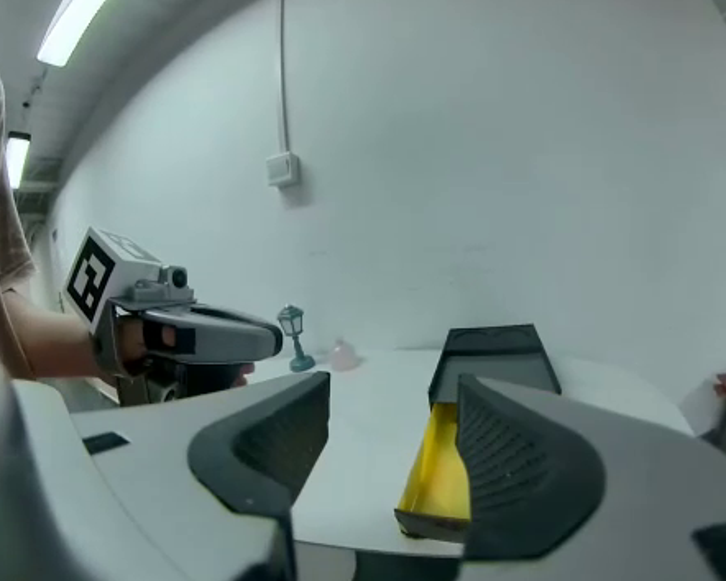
How far off is the spot at (x=518, y=145) from whoever took this picture? (Unit: millimetres)
490 millimetres
Could you work out the distance between the spot at (x=495, y=169) and the spot at (x=303, y=117)? (Unit: millimetres)
599 millimetres
closer to camera: the spot at (x=603, y=197) or the spot at (x=424, y=460)?
The spot at (x=424, y=460)
